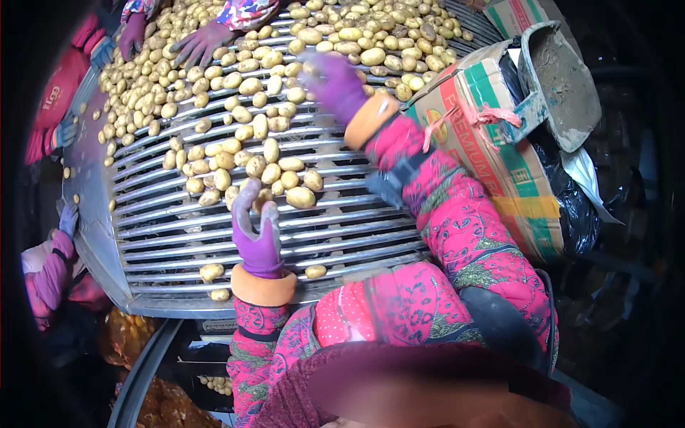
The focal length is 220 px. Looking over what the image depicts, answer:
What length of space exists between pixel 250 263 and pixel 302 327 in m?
0.116

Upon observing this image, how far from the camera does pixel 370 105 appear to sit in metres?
0.276

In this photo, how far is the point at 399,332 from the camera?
0.609 feet

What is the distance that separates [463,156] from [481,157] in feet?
0.138

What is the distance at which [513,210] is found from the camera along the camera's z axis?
0.957ft

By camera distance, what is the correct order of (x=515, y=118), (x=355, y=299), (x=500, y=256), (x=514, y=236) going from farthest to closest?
(x=514, y=236) > (x=355, y=299) > (x=500, y=256) > (x=515, y=118)

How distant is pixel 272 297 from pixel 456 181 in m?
0.307

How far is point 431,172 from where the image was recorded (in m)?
0.294

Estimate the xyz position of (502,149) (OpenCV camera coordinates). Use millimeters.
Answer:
(205, -93, 240)

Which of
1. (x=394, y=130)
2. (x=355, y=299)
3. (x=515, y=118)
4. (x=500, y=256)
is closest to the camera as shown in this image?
(x=515, y=118)

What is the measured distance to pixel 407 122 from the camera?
28.9 cm

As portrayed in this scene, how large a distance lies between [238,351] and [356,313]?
22.9 cm

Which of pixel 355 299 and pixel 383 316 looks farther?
pixel 355 299

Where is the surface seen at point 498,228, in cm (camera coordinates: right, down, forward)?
(17.6, 1.4, 22.6)

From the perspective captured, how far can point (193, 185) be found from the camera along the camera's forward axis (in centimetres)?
34.5

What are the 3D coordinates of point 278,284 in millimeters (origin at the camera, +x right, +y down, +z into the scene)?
(-108, 98, 295)

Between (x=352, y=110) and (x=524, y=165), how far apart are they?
0.835 feet

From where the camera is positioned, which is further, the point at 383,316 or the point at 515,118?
the point at 383,316

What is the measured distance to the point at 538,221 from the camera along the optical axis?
0.252 m

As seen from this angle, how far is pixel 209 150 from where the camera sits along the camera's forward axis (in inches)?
14.10

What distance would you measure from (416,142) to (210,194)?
1.250 feet

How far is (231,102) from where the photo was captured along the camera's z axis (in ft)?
1.138

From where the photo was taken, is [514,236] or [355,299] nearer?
[355,299]
